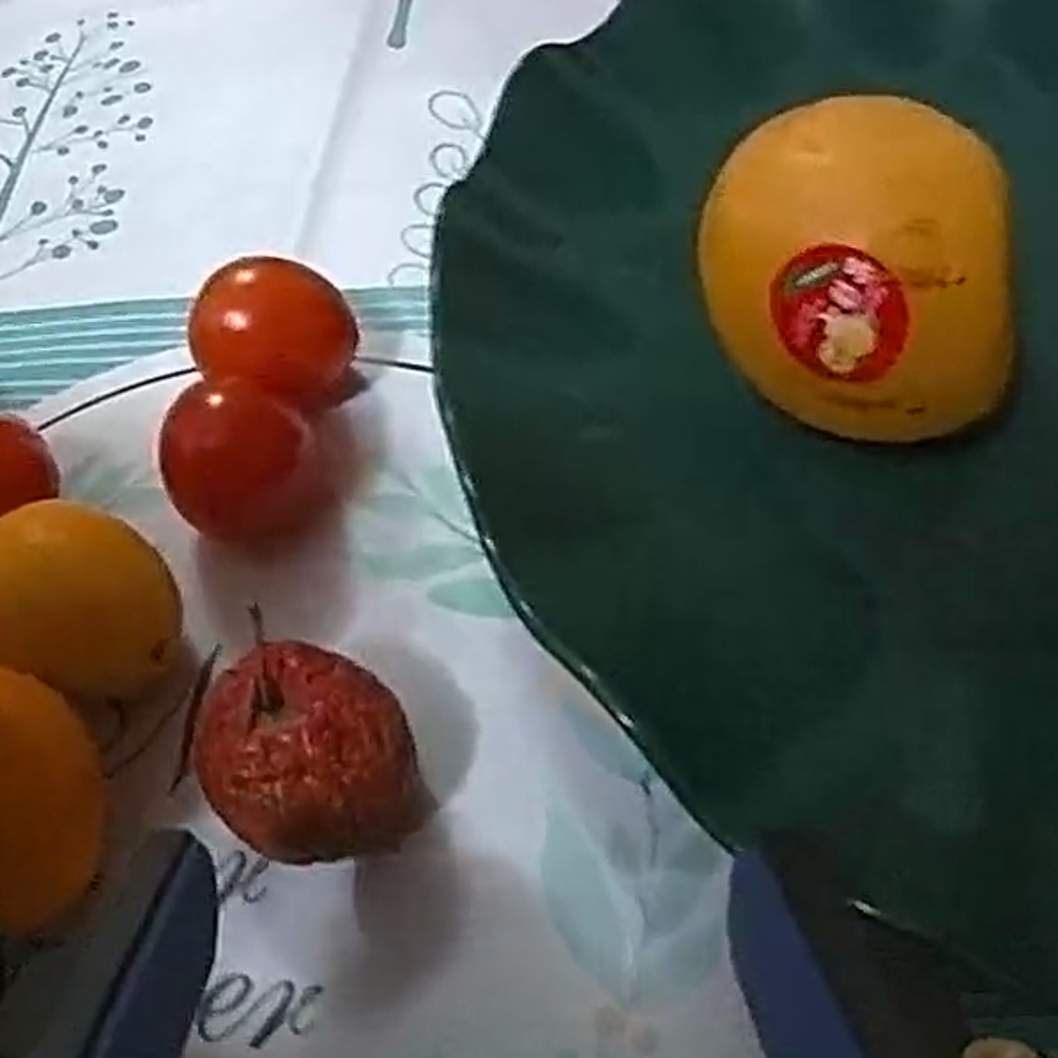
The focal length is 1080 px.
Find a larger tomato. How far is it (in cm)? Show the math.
Position in the image: (275, 321)
Endpoints: (194, 300), (354, 352)
Size in pixels = √((354 - 194)² + (352 - 300)²) = 168 px
Physical size ≈ 3.0 cm
Depth = focal length · physical size / size in pixels = 1080 · 3.0 / 168 = 19.3 cm
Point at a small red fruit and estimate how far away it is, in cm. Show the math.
Position in the image: (305, 759)
Endpoints: (275, 640), (330, 860)
Size in pixels = √((330 - 275)² + (860 - 640)²) = 227 px
Physical size ≈ 3.1 cm
Depth = focal length · physical size / size in pixels = 1080 · 3.1 / 227 = 14.7 cm
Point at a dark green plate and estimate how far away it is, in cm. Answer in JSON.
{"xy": [973, 657], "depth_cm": 14.8}
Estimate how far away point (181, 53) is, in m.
0.269
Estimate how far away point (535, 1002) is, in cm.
14.1
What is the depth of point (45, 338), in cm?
22.0
